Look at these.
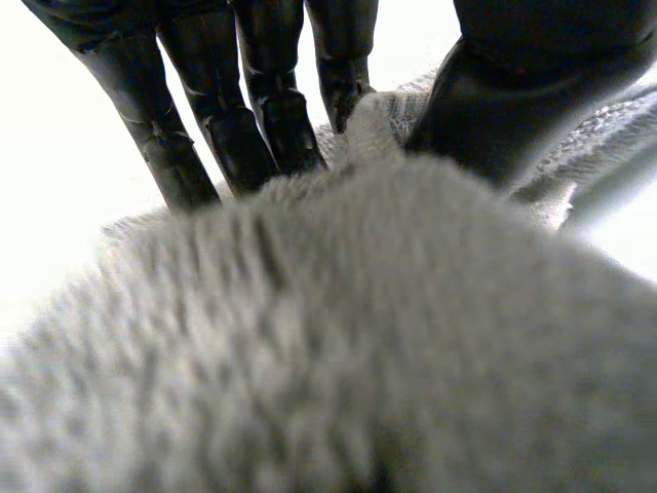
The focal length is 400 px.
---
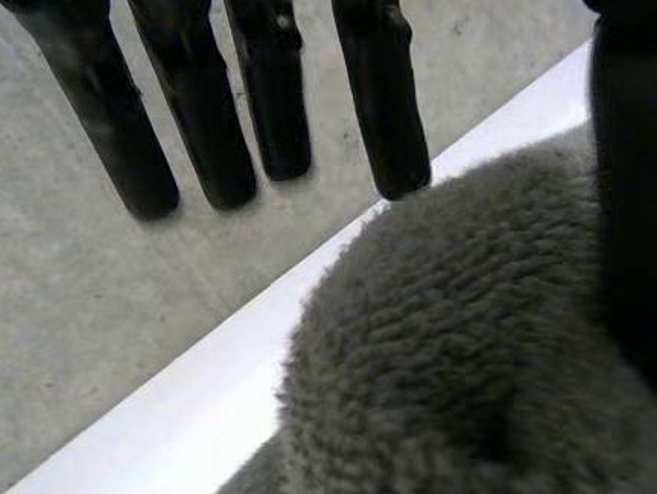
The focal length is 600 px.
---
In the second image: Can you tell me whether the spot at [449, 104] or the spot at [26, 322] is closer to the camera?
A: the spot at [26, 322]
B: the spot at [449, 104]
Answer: A
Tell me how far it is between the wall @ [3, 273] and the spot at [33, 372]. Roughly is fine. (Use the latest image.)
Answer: 3 inches
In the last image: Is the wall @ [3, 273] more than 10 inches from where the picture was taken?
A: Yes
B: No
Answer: A
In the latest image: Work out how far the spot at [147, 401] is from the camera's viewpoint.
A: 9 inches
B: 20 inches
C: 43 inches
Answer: B
